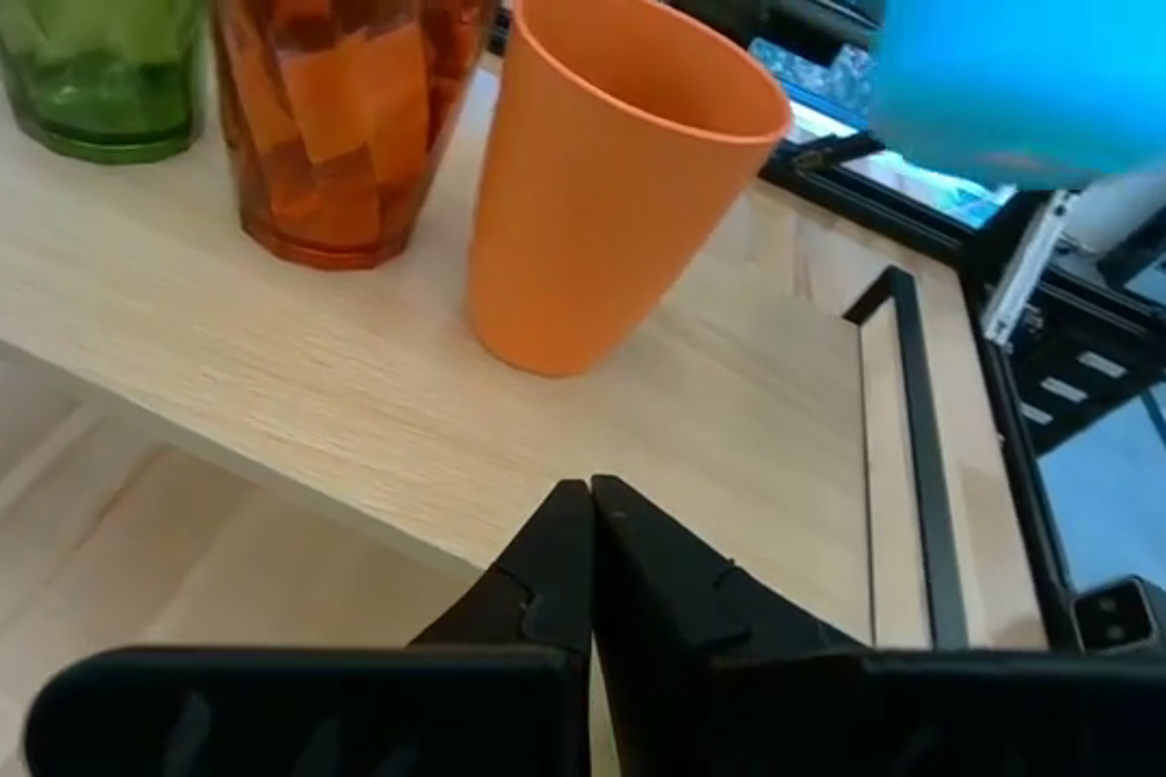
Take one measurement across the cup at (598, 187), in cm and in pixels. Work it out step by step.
True size ~ 6.6 cm
Opposite edges: (485, 167), (723, 211)
Size in pixels = sqrt((723 - 485)**2 + (211 - 167)**2) = 242 px
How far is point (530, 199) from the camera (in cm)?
18.9
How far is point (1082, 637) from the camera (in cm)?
42.0
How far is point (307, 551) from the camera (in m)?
0.326
